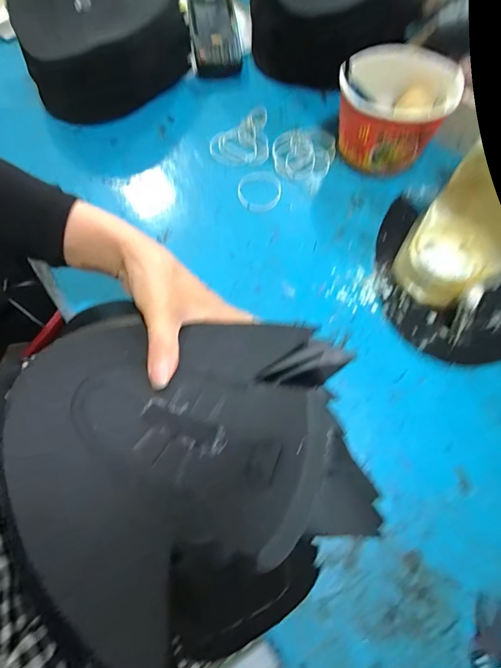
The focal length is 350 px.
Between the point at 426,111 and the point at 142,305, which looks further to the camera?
the point at 426,111

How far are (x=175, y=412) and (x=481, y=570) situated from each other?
0.879 ft

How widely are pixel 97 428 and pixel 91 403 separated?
1.8cm

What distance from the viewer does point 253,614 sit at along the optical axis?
230mm

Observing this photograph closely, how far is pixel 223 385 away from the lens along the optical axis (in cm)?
22.0

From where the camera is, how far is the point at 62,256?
0.897ft

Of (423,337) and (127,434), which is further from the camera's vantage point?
(423,337)

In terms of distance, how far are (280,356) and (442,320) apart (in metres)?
0.203

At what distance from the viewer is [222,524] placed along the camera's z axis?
0.170m

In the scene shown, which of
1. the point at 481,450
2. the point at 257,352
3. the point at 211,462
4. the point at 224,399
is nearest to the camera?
the point at 211,462

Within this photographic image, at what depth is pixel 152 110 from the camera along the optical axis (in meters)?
0.474

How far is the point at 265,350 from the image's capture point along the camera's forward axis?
24.0cm

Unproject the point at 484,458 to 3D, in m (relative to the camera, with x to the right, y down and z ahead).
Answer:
(0.202, 0.108, 0.302)

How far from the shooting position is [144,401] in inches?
8.28

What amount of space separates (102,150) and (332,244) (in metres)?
0.320

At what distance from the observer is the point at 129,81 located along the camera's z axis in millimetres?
470

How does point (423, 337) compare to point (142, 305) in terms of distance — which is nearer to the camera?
point (142, 305)

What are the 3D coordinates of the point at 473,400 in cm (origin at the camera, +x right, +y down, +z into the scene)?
(20.4, 6.1, 32.2)

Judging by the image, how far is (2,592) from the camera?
0.160 m

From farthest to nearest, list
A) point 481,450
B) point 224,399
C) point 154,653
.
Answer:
point 481,450
point 224,399
point 154,653

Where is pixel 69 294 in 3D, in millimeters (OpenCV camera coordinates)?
(-192, -41, 371)

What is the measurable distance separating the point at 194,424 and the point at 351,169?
0.384 metres

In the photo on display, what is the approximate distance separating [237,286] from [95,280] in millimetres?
152
